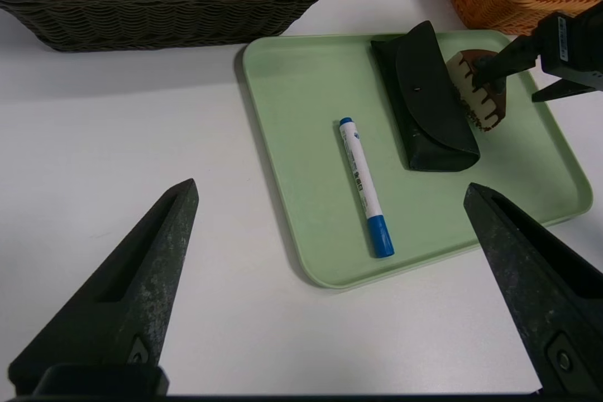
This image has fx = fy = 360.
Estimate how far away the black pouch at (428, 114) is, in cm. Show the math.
Physical span ≈ 15.8 cm
Endpoints: (401, 37), (448, 170)
Span in the image = √((448 - 401)² + (170 - 37)²) = 141 px
Distance = focal length × physical span / span in the image = 360 × 15.8 / 141 = 40.3 cm
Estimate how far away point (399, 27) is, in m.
0.461
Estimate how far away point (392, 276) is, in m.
0.335
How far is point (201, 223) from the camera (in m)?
0.308
